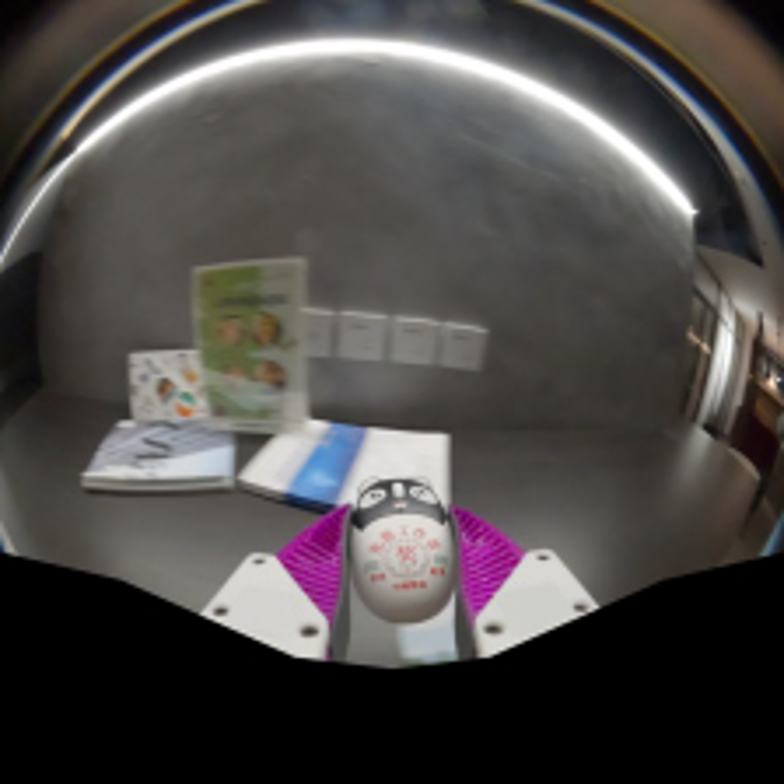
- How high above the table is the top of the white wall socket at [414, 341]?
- ~23.1 centimetres
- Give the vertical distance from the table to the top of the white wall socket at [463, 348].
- ~23.2 centimetres
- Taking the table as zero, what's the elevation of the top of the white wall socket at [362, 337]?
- ~23.1 centimetres
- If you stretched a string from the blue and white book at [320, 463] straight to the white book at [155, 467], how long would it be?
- ~29.0 centimetres
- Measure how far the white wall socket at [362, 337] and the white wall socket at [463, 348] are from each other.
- ~20.9 centimetres
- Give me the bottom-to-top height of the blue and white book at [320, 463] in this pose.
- ~3.5 centimetres
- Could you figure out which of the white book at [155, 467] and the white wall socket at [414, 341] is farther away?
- The white wall socket
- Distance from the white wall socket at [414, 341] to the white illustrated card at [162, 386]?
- ~55.1 centimetres
